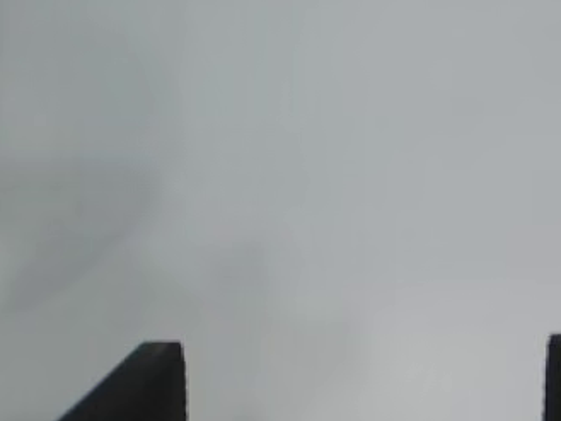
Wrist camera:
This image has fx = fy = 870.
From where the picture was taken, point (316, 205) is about 38.5 cm away.
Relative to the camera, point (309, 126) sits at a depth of 41.4 cm.
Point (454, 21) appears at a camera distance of 44.9 cm.
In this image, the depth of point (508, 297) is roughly 34.5 cm.
